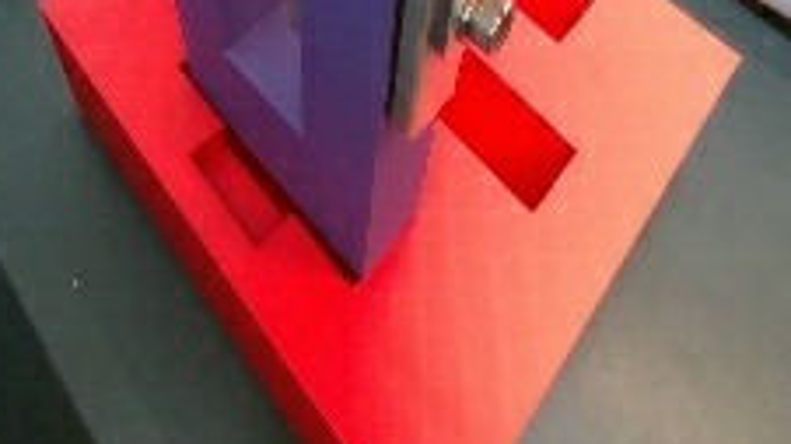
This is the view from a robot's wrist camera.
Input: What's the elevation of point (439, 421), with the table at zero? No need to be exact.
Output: Approximately 5 centimeters
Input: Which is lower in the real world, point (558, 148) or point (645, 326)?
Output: Point (645, 326)
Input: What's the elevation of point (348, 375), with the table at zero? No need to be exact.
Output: Approximately 5 centimeters
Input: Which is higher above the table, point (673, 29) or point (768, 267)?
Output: Point (673, 29)
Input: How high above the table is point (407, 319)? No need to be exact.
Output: Approximately 5 centimeters
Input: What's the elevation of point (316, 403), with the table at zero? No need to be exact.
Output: Approximately 5 centimeters
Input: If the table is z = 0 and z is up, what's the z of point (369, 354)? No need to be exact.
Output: Approximately 5 centimeters
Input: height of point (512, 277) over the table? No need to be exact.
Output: Approximately 5 centimeters
